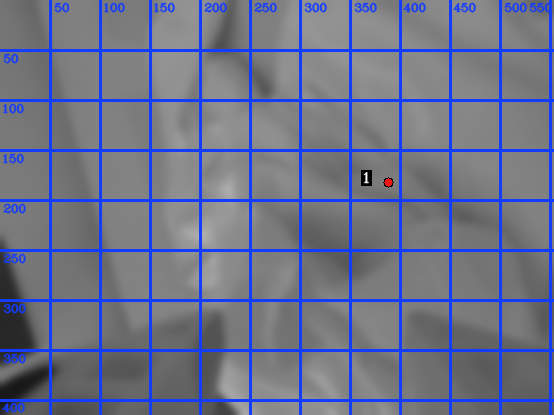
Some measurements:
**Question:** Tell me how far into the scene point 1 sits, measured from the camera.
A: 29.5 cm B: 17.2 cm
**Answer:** B

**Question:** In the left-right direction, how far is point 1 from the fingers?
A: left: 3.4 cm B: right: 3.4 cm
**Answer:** B

